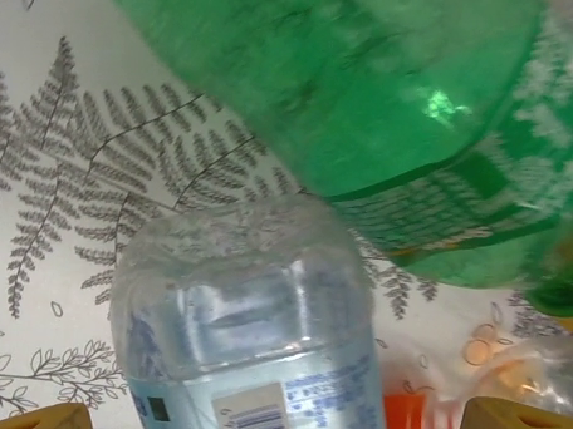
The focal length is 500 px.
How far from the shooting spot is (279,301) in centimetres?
10.0

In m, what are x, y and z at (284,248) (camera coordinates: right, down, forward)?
(0.000, 0.007, 0.105)

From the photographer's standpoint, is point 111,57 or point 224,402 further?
point 111,57

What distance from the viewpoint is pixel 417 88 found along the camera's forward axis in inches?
3.49

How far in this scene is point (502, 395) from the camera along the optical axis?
0.168m

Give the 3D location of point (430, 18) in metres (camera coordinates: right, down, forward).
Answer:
(0.025, -0.034, 0.088)

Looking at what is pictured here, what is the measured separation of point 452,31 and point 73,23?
9.2cm

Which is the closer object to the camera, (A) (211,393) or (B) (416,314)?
(A) (211,393)

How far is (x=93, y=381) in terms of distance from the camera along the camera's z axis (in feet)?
0.486

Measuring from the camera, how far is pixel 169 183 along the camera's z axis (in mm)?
139

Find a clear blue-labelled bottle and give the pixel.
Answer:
(253, 391)

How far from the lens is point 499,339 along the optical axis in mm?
177

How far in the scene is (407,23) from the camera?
87 mm

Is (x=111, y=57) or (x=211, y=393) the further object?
(x=111, y=57)

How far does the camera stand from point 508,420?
78 mm

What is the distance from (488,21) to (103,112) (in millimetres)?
94

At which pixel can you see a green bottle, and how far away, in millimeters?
(372, 103), 91 millimeters
